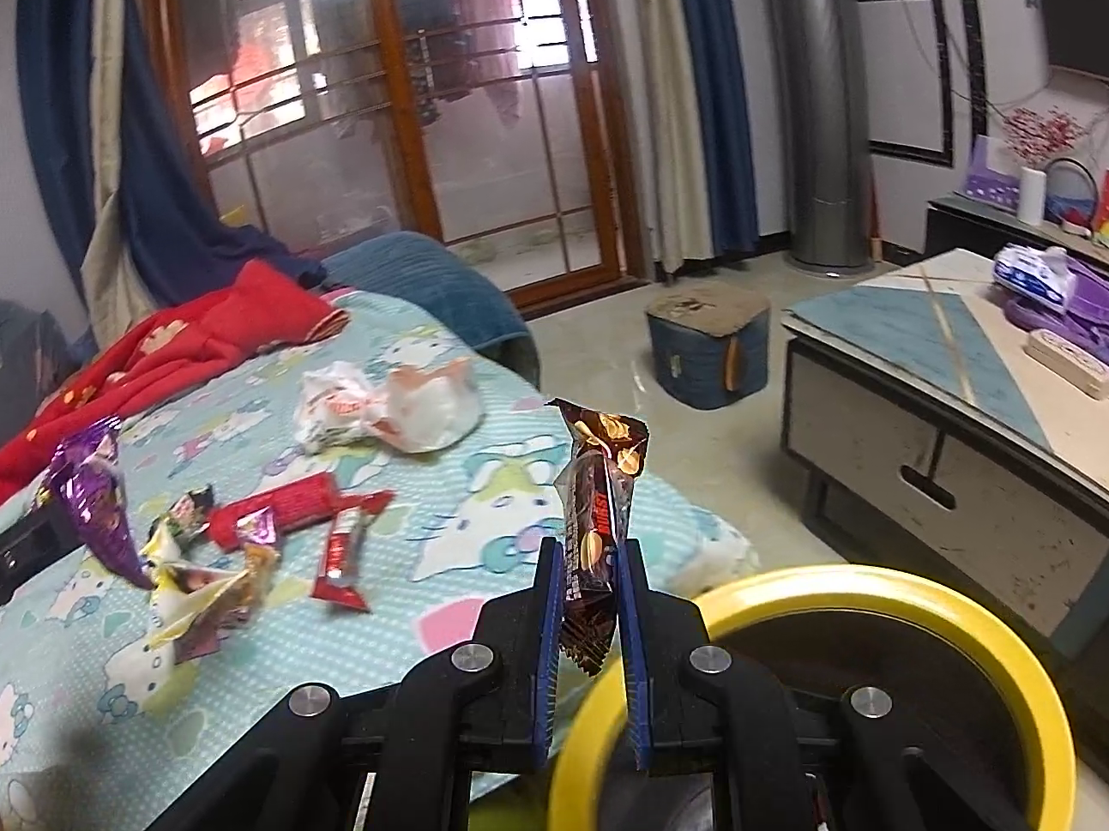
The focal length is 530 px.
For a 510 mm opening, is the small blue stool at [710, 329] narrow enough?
Yes.

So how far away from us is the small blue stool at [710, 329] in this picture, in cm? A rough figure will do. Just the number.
123

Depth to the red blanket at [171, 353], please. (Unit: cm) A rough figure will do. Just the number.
54

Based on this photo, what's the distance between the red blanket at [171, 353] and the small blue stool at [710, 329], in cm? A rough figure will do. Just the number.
111

